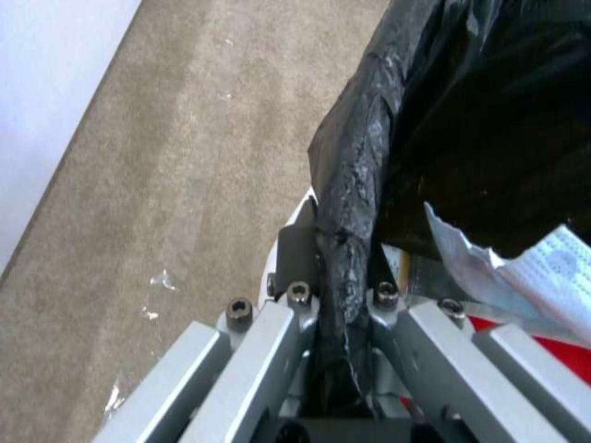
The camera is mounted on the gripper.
distance from camera to the surface at [53, 247] - 459 millimetres
estimated depth of the surface at [317, 47] - 775 millimetres
distance from the surface at [317, 47] to the surface at [23, 287] - 700 millimetres
the surface at [23, 287] range from camera - 431 millimetres
depth to the surface at [98, 407] - 400 millimetres
est. distance the surface at [104, 232] to the surface at [53, 247] - 70 millimetres
the surface at [154, 179] depth from viewpoint - 537 millimetres
